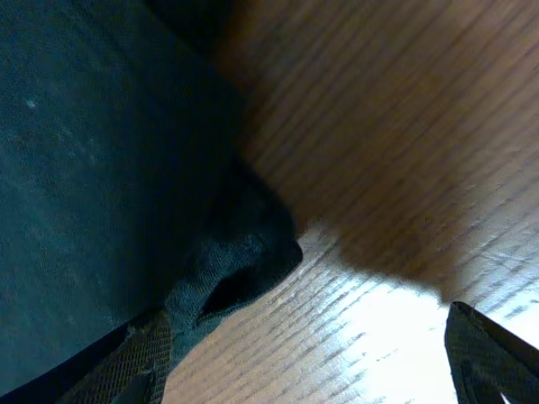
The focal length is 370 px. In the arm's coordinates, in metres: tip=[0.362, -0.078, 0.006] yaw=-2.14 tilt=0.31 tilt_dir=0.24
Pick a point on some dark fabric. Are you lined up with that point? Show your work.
Dark fabric: pixel (96, 116)
Going straight down, the gripper lands at: (319, 299)
Gap right in the picture ≈ -0.060 m
Gap up in the picture ≈ 0.055 m
Picture right, in the arm's axes = (cos(yaw), sin(yaw)) = (cos(-2.14), sin(-2.14)) = (-0.539, -0.842)
Picture up, in the arm's axes = (-sin(yaw), cos(yaw)) = (0.842, -0.539)
Move = gap right × picture right + gap up × picture up = -0.060 × (-0.539, -0.842) + 0.055 × (0.842, -0.539) = (0.079, 0.021) m
New position = tip + move = (0.362, -0.078) + (0.079, 0.021) = (0.441, -0.057) m
Distance to move = √(0.079² + 0.021²) = 0.082 m
Lined up (within 0.02 m)? 0.082 ≥ 0.02, so no
